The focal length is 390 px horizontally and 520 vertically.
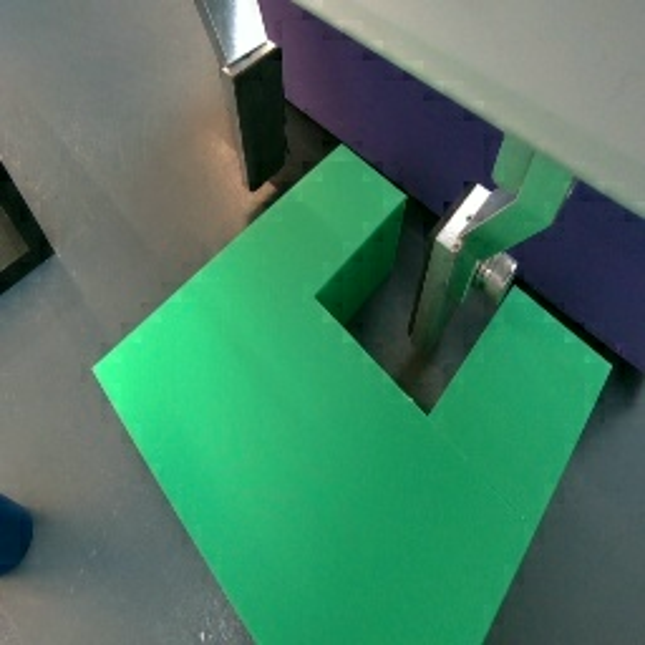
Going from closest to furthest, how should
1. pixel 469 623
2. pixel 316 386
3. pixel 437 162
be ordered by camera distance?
1. pixel 469 623
2. pixel 316 386
3. pixel 437 162

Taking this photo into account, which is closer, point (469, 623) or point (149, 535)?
point (469, 623)

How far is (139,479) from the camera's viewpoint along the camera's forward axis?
0.12 meters

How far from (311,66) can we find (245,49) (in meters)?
0.04

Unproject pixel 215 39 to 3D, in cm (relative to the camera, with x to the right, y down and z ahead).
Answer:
(-3.7, -7.8, 14.3)

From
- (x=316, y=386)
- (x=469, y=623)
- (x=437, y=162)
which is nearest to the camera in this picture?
(x=469, y=623)

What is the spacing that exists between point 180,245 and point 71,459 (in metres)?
0.07

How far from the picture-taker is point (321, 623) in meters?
0.08

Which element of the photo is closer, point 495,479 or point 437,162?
point 495,479

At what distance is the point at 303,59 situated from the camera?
0.582ft

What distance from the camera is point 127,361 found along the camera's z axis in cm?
10.4

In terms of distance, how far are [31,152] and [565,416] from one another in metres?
0.23

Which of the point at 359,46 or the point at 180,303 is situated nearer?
the point at 180,303

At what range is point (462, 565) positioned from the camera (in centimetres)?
8.5

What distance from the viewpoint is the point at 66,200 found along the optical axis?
0.17 m

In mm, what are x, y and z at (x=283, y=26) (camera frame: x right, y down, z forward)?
(-14, -101, 177)

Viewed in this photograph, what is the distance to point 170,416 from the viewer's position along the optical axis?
0.10 meters

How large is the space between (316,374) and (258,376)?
0.051 ft

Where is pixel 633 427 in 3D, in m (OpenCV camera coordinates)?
(0.106, 0.026, 0.130)

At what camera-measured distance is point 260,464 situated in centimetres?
9.7

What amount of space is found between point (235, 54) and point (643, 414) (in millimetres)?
172

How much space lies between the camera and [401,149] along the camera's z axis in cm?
16.2

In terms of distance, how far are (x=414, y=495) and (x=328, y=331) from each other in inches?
1.52
